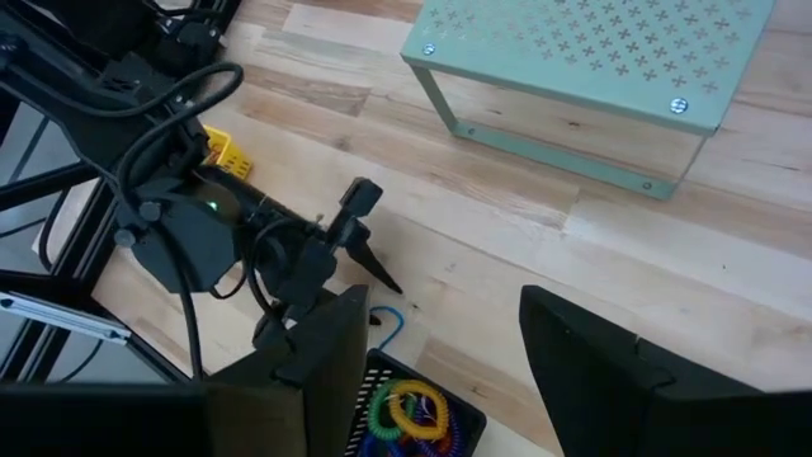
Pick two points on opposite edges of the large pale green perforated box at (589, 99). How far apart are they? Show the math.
Physical size ≈ 22.8 cm
Endpoints: (432, 99), (731, 99)
Size in the image = 731 − 432 = 299 px
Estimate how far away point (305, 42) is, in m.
0.549
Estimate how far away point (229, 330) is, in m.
0.483
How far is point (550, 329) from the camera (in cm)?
8.7
